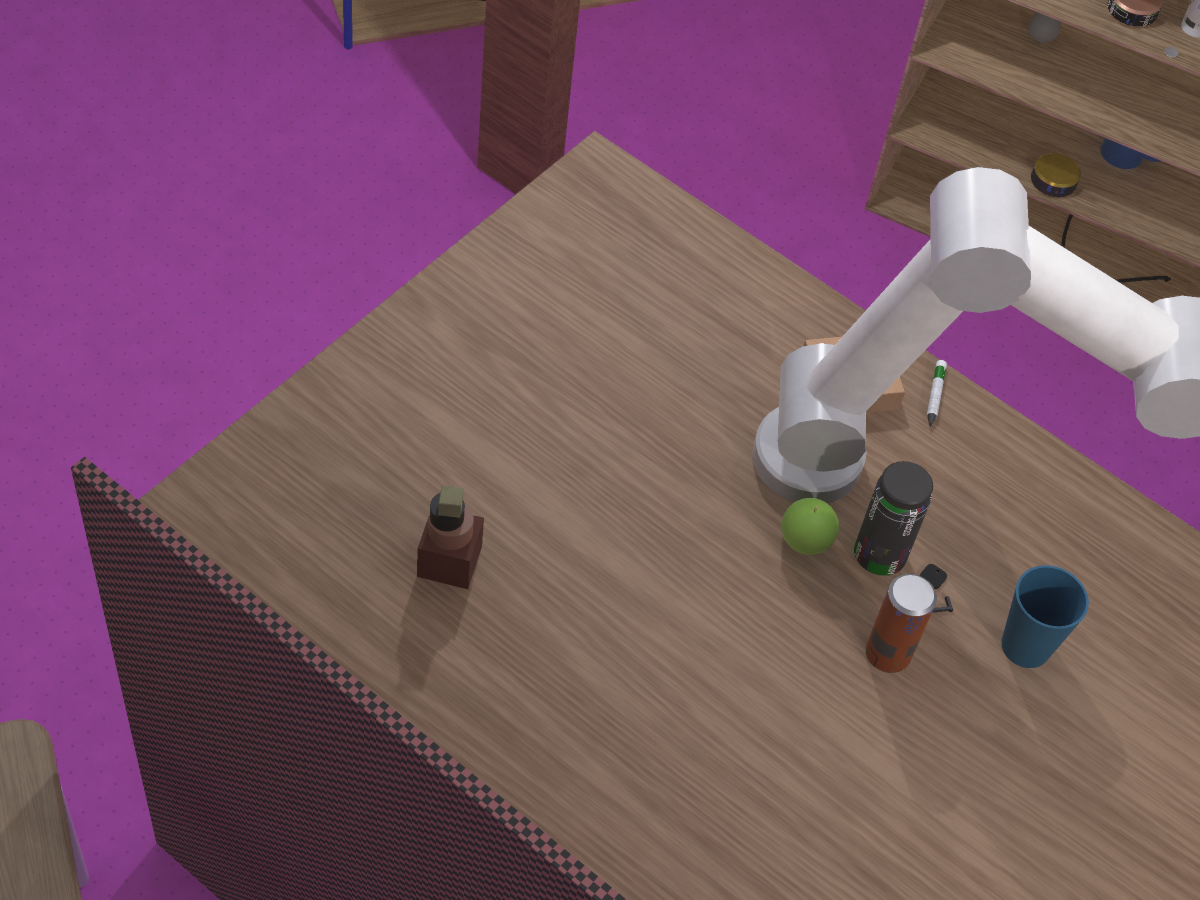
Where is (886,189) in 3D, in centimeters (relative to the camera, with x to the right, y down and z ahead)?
(55.7, -50.6, 382.0)

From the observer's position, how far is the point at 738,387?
2433 mm

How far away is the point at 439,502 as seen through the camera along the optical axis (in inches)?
84.00

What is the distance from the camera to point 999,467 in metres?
2.397

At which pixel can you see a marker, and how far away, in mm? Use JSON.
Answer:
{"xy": [936, 391], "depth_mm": 2440}

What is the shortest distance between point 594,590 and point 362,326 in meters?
0.467

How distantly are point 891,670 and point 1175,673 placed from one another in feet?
1.095

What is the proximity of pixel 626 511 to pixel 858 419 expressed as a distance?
293 millimetres

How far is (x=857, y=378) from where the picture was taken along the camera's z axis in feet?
7.163

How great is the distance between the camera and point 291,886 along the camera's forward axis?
257.9 centimetres

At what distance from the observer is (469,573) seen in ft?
7.240

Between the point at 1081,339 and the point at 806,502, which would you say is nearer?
the point at 1081,339

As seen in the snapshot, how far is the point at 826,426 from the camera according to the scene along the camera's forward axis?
2.227 meters

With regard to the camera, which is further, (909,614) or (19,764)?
(19,764)

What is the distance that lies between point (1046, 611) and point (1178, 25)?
1445mm

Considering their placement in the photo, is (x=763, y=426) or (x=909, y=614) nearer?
(x=909, y=614)

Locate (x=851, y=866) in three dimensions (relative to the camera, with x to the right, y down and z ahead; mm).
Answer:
(265, 440, 2075)

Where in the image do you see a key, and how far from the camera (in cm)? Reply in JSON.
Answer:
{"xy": [934, 575], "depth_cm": 229.3}

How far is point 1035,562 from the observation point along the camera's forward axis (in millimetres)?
2321
